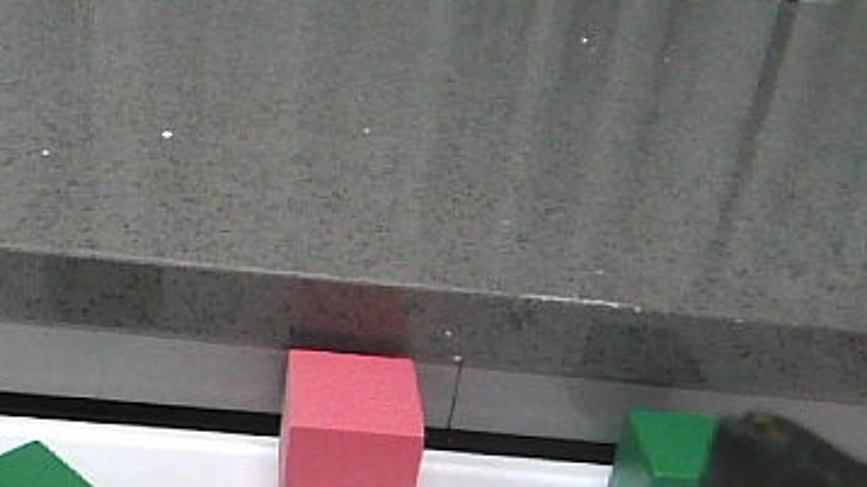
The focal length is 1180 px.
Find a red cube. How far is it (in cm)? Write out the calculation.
Position in the image: (354, 442)
Edges: (280, 441), (425, 450)
Size in pixels = √((425 - 280)² + (450 - 441)²) = 145 px
Real size ≈ 6.3 cm
Distance = focal length · real size / size in pixels = 1180 · 6.3 / 145 = 51.3 cm
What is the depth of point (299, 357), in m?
0.554
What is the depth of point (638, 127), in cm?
78.2
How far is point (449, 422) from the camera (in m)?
0.597
